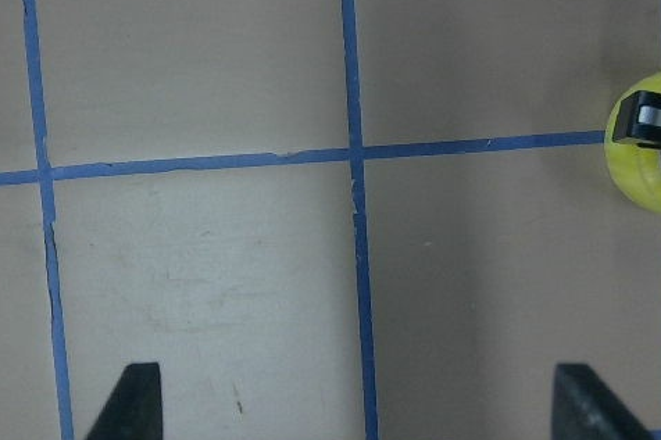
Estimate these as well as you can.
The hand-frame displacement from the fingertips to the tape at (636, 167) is 22.1 cm right, 1.3 cm up and 29.0 cm forward.
